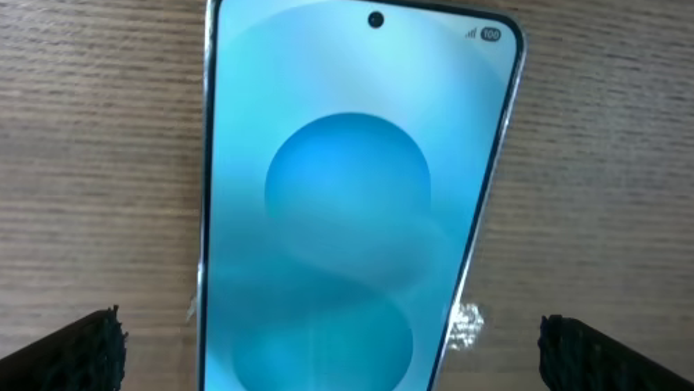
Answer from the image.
Between the point at (373, 158) and the point at (513, 244), the lens is nearest to the point at (373, 158).
In camera coordinates, the point at (295, 344) has a depth of 4.9 in.
Seen from the camera, the point at (520, 300) lies at a depth of 5.7 in.
The z-distance from the camera to the point at (630, 322) is 6.1 in.
Along the camera's viewing axis, the point at (118, 243) is 4.7 in out.
From the lens, the point at (583, 104) is about 4.8 in away.
Straight-line distance, the point at (583, 104) to the point at (118, 243): 5.2 in.
